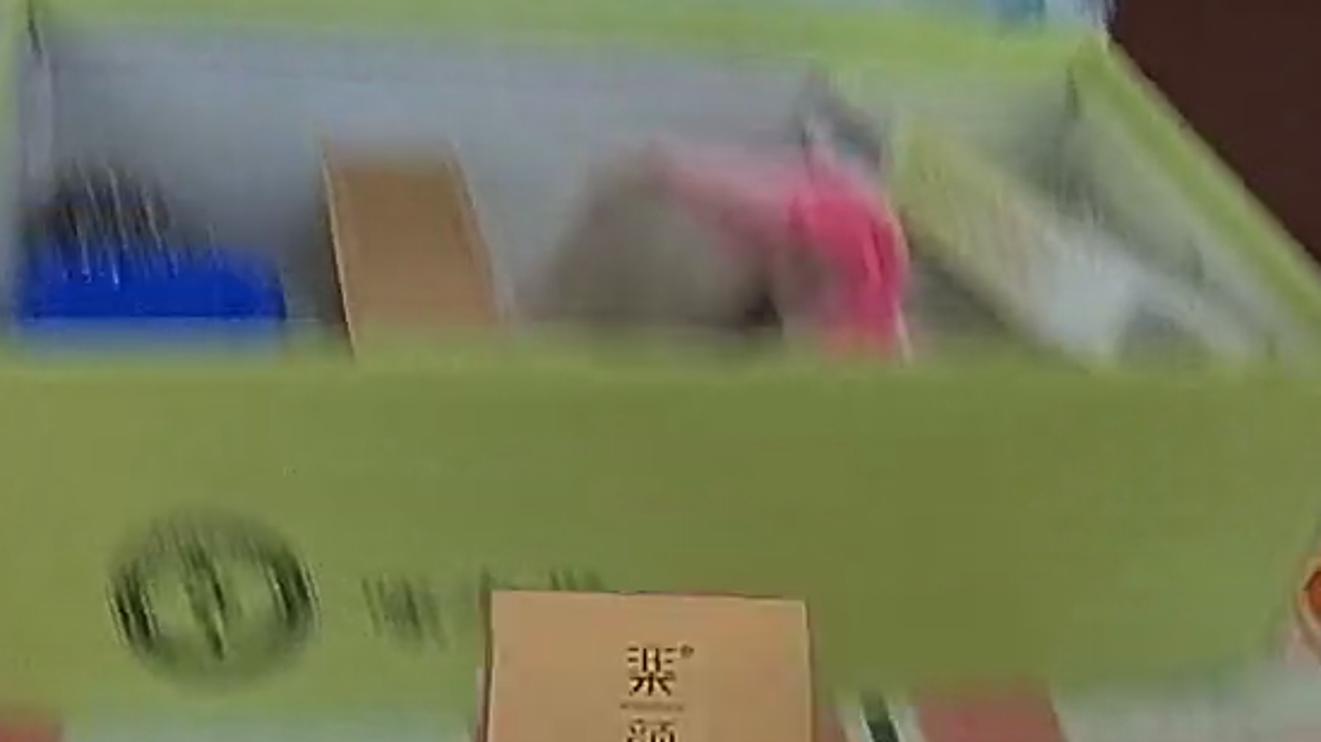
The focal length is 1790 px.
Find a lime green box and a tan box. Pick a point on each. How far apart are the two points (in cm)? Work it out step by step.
Lime green box: pixel (181, 529), depth ≈ 30.0 cm
Tan box: pixel (407, 238), depth ≈ 36.3 cm
Difference in the image plane ≈ 6.5 cm
Depth difference = 36.3 - 30.0 = 6.3 cm
Straight-line distance = sqrt(difference in the image plane^2 + depth difference^2) = sqrt(6.5^2 + 6.3^2) = 9.1 cm
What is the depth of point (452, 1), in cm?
41.6
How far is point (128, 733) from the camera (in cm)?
32.5
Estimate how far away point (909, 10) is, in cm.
45.1
